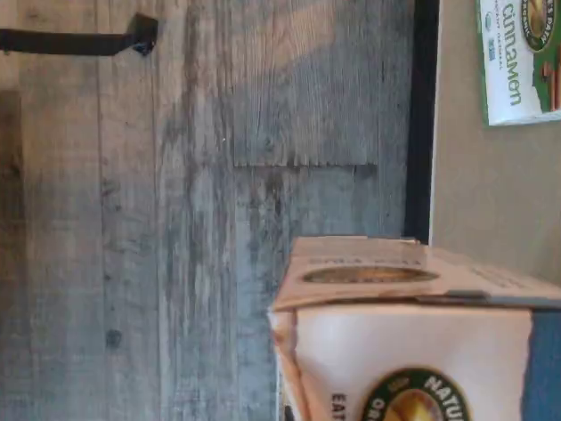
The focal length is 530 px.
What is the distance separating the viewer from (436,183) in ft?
1.378

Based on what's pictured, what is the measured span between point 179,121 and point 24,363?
0.256 meters

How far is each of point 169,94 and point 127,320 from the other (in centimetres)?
20.6

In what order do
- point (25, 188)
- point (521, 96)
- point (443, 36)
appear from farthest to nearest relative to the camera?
point (25, 188)
point (443, 36)
point (521, 96)

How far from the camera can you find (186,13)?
47.8 cm

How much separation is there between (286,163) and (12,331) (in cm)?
28.6

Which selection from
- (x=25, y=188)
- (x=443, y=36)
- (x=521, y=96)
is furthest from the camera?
(x=25, y=188)

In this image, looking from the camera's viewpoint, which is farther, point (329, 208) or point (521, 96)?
point (329, 208)

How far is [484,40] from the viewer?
400mm

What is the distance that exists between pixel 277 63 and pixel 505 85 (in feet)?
0.647

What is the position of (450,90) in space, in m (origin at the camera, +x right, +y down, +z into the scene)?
(0.130, -0.092, 0.415)

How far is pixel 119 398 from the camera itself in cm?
48.9

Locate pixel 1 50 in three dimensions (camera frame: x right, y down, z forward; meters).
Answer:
(-0.240, -0.137, 0.469)

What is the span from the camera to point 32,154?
0.475 meters

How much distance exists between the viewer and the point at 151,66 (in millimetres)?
478

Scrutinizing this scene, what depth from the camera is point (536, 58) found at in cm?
33.7

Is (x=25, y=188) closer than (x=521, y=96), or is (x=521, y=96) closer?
(x=521, y=96)

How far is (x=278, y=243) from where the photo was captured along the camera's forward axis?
0.492 meters

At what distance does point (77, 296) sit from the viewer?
1.582ft

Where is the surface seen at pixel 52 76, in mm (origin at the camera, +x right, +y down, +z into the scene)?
(-197, -115, 473)

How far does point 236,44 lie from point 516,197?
0.885ft

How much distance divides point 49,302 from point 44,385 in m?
0.076

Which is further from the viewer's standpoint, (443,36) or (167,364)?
(167,364)
